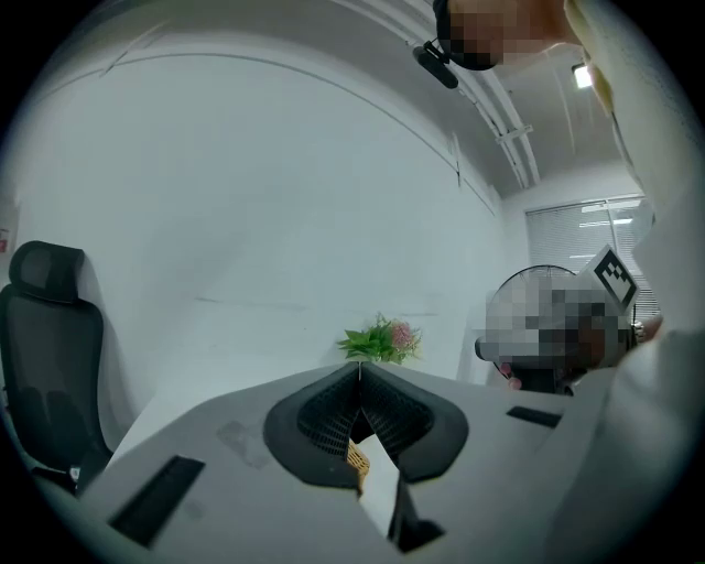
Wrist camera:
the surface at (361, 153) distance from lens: 0.627 m
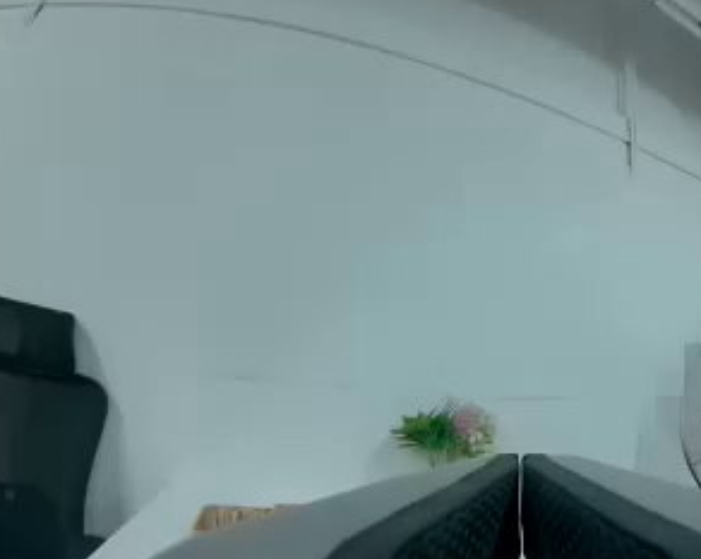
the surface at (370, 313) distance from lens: 1.029 m
